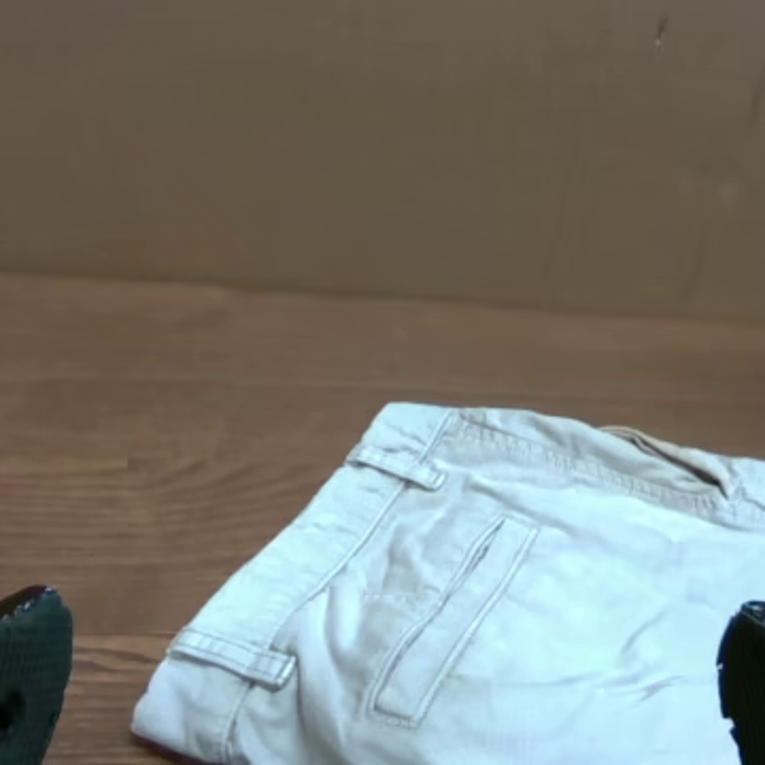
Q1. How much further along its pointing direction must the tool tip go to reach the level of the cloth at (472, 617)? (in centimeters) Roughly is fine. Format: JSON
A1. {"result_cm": 15}

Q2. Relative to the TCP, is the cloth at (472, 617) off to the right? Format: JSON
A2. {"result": true}

